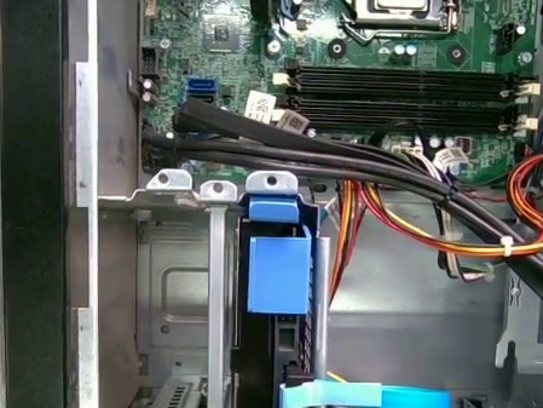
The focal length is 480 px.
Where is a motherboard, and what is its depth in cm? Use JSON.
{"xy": [351, 50], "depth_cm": 29.3}
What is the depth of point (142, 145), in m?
0.287
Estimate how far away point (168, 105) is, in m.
0.293
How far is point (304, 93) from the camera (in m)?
0.291
